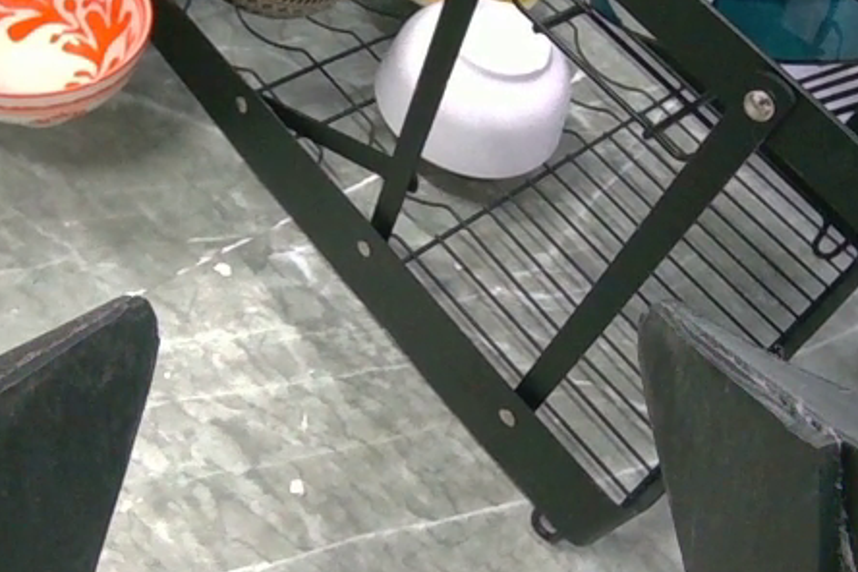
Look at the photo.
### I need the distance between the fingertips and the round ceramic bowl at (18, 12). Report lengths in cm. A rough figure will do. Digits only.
38

